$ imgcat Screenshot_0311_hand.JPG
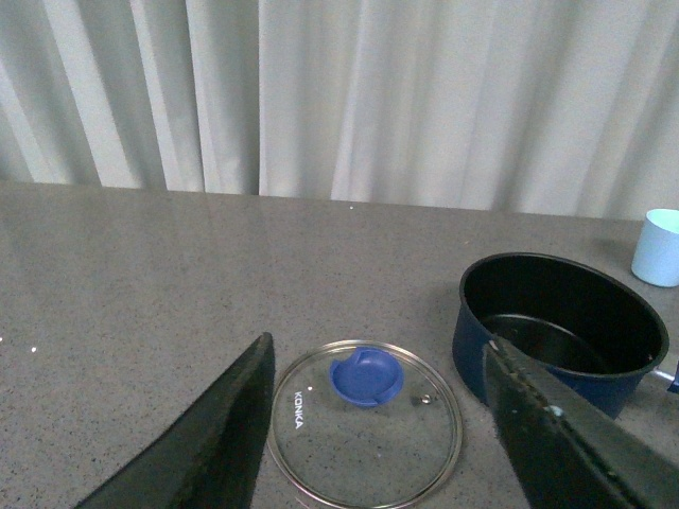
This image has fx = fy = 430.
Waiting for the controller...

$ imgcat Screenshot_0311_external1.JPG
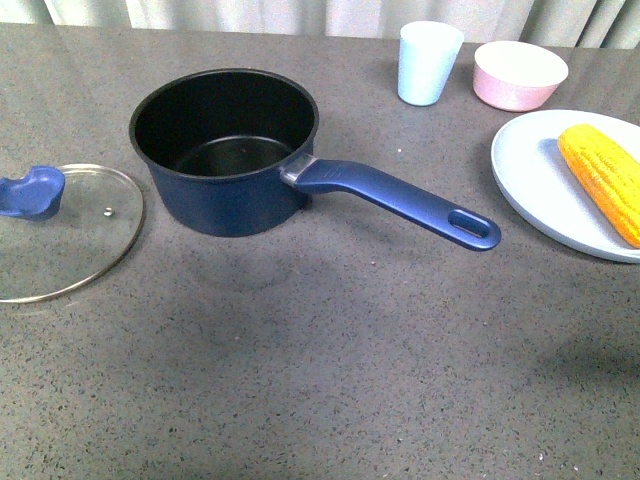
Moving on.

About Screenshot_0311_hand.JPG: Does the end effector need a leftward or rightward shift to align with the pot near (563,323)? right
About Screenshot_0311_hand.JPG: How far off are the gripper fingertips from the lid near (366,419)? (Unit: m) 0.283
